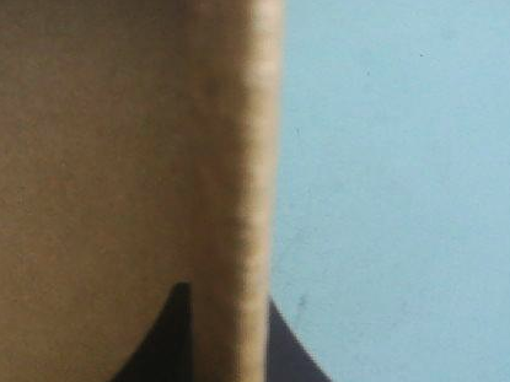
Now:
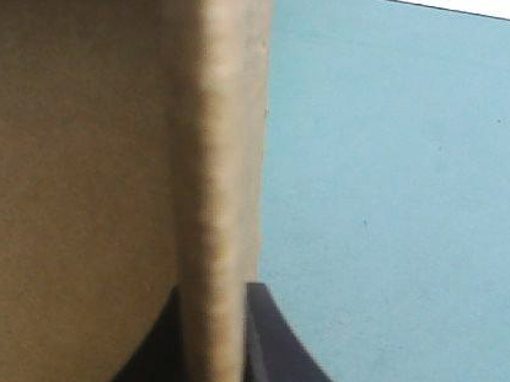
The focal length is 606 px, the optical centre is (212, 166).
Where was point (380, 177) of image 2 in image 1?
[312, 93]
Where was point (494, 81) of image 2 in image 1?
[418, 21]
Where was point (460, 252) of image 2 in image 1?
[370, 157]
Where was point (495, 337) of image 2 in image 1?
[390, 225]
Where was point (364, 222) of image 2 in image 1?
[294, 129]
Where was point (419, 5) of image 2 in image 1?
out of view
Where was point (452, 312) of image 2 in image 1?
[358, 204]
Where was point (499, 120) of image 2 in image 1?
[418, 54]
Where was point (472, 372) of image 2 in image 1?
[368, 250]
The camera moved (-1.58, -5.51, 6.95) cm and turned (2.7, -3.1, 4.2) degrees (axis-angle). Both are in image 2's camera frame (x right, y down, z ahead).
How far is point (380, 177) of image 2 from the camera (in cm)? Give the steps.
Match in image 1: (312, 93)
Lens distortion: small
Without the rotation = (312, 93) rotated by (-2.7, 3.1, -4.2) degrees = (341, 113)
Disparity in y = 113 - 177 = -64 px
Pixels from centre = 113 - 166 = -53 px
Depth = (focal length · move down - pixels from centre · move ahead) / disparity = (606 · (-5.51) - (-53) · 6.95) / (-64) = (-3339.06 - (-368.35)) / (-64) = -2970.71 / (-64) = 46.4 cm
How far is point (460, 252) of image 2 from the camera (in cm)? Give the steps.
Match in image 1: (370, 157)
Lens distortion: small
Without the rotation = (370, 157) rotated by (-2.7, 3.1, -4.2) degrees = (405, 173)
Disparity in y = 173 - 252 = -79 px
Pixels from centre = 173 - 166 = 7 px
Depth = (focal length · move down - pixels from centre · move ahead) / disparity = (606 · (-5.51) - 7 · 6.95) / (-79) = (-3339.06 - 48.65) / (-79) = -3387.71 / (-79) = 42.9 cm
